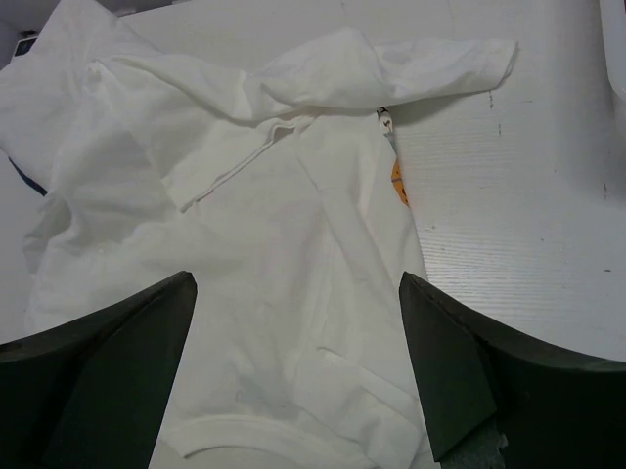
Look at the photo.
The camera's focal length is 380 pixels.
Q: how far away is the point at (567, 222) from the camera in this shot
1. 32.3 centimetres
2. 15.3 centimetres
A: 1
Q: The point at (12, 127) — depth?
1. 8.6 centimetres
2. 15.2 centimetres
3. 26.9 centimetres
4. 47.6 centimetres
A: 4
Q: Camera-to-point at (236, 22) range?
1. 160.5 centimetres
2. 92.7 centimetres
3. 53.6 centimetres
4. 277.8 centimetres
A: 3
Q: Measure how far the point at (605, 219) and the point at (115, 365) are from each other.
1. 36.9 centimetres
2. 176.2 centimetres
3. 16.9 centimetres
4. 80.7 centimetres
A: 1
Q: How far is the point at (349, 402) from me, looking through this camera?
1. 33.7 centimetres
2. 53.3 centimetres
3. 21.3 centimetres
A: 1
